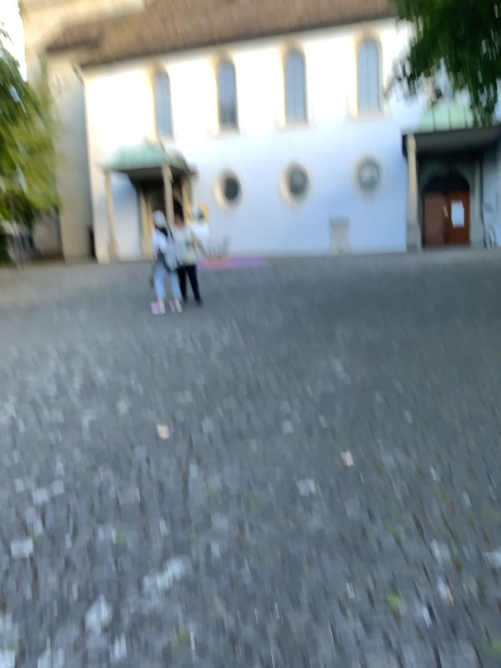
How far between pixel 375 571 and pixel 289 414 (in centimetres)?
199

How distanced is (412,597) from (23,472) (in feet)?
7.92

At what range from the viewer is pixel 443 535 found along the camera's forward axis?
2.34 meters

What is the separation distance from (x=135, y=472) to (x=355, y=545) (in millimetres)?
1443

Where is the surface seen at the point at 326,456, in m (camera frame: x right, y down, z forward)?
(0.45, 0.76, 3.29)

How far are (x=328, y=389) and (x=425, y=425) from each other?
112cm

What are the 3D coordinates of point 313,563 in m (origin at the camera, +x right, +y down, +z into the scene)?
(0.25, 0.94, 2.22)

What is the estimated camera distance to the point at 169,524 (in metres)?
2.62

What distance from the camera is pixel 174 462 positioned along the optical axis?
337 centimetres

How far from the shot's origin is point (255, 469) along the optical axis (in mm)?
3176

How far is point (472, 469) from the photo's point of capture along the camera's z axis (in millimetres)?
2930

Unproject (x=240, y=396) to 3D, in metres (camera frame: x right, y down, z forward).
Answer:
(-0.08, 0.58, 4.60)

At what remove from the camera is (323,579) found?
83.0 inches

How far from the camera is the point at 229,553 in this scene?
2344 mm

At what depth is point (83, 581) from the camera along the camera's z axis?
2219 mm

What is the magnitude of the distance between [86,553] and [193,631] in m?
0.75

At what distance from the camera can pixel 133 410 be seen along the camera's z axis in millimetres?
4445
